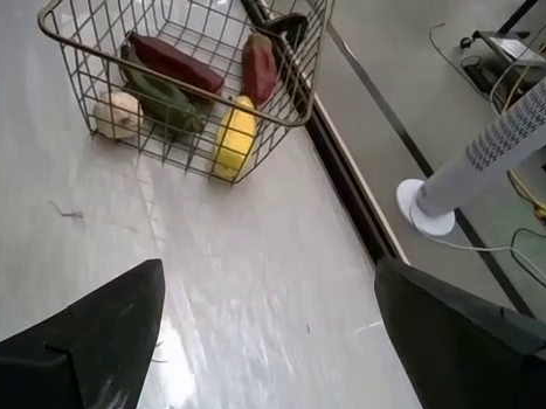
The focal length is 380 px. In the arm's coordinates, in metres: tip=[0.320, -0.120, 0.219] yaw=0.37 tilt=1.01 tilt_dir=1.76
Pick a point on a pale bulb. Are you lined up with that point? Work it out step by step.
Pale bulb: at (116, 115)
Spot straight below the gripper: (167, 405)
Offset right in the picture ≈ -0.081 m
Offset up in the picture ≈ 0.248 m
Picture right, in the arm's axes = (cos(yaw), sin(yaw)) = (cos(0.37), sin(0.37)) = (0.932, 0.362)
Picture up, in the arm's axes = (-sin(yaw), cos(yaw)) = (-0.362, 0.932)
Move = offset right × picture right + offset up × picture up = -0.081 × (0.932, 0.362) + 0.248 × (-0.362, 0.932) = (-0.165, 0.202) m
Target = tip + move = (0.320, -0.120) + (-0.165, 0.202) = (0.155, 0.082) m
Distance to move = √((-0.165)² + 0.202²) = 0.261 m
Lined up (within 0.02 m)? 0.261 ≥ 0.02, so no
